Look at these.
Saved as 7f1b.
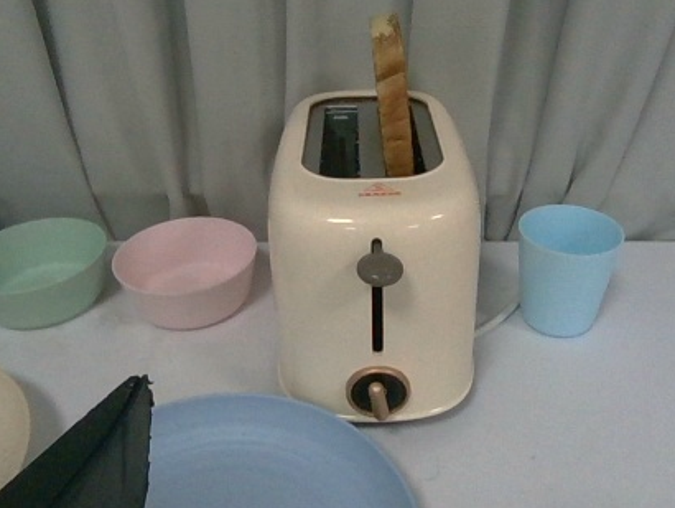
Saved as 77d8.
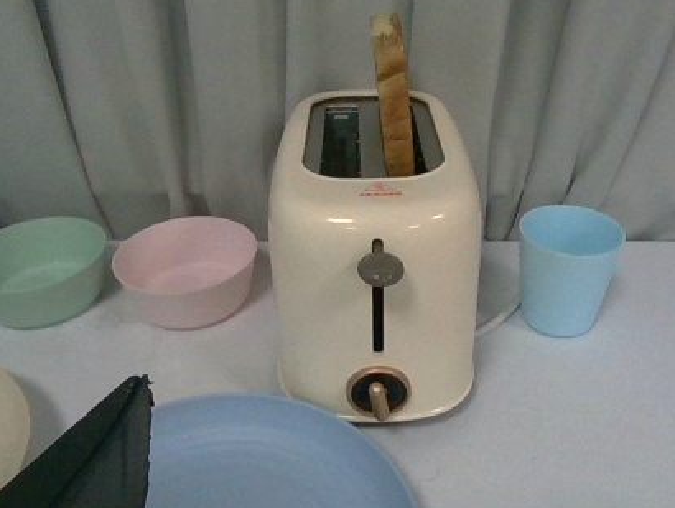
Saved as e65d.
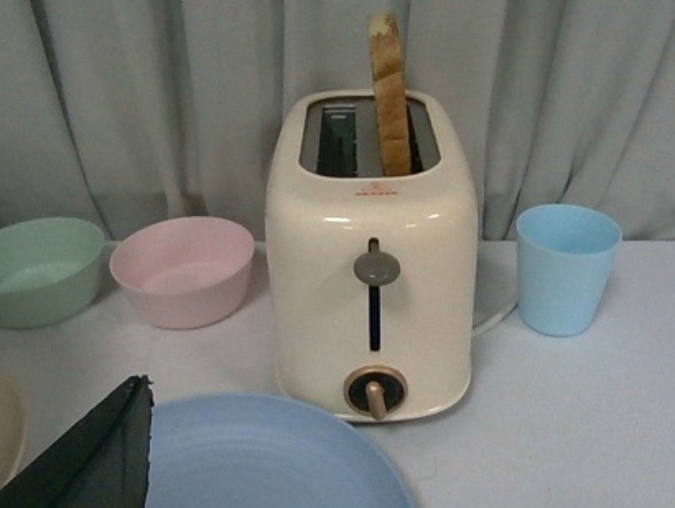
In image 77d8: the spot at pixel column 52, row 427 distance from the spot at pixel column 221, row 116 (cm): 26.7
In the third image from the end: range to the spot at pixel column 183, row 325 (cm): 52.4
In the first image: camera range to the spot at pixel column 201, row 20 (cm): 48.6
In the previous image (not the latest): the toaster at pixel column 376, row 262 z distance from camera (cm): 34.8
